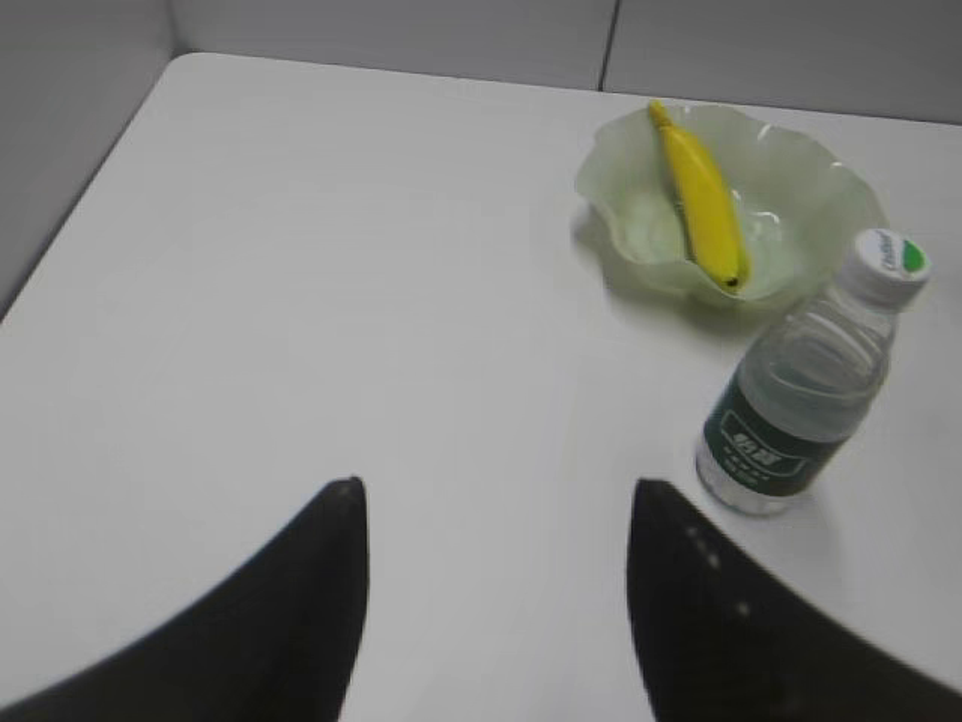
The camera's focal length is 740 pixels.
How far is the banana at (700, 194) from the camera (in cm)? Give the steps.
Actual size ≈ 3.3 cm
Opposite edges: (681, 200), (727, 186)
Size in the image = √((727 - 681)² + (200 - 186)²) = 48 px
Depth = focal length × actual size / size in the image = 740 × 3.3 / 48 = 50.9 cm
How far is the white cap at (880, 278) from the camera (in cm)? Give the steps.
Actual size ≈ 3.1 cm
Opposite edges: (868, 302), (902, 237)
Size in the image = √((902 - 868)² + (302 - 237)²) = 73 px
Depth = focal length × actual size / size in the image = 740 × 3.1 / 73 = 31.4 cm
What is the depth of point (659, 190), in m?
0.581
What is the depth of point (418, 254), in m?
0.519
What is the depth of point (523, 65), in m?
0.681
